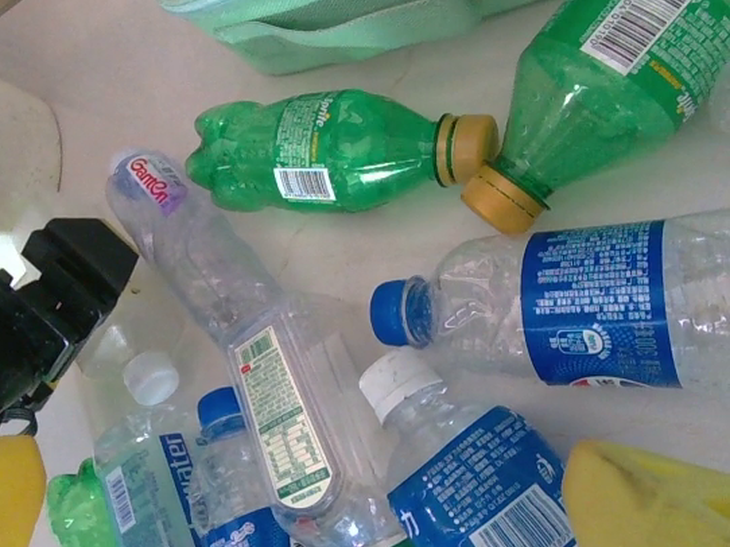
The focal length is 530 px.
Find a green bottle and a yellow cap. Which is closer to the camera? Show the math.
Green bottle: pixel (336, 150), depth ≈ 23.8 cm
Yellow cap: pixel (489, 194), depth ≈ 20.3 cm
Compare the depths: 20.3 < 23.8
Closer: yellow cap
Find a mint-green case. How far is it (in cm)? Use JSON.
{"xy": [294, 11], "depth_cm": 26.4}
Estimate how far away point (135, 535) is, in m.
0.277
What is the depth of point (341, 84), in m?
0.313
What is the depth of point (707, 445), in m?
0.186
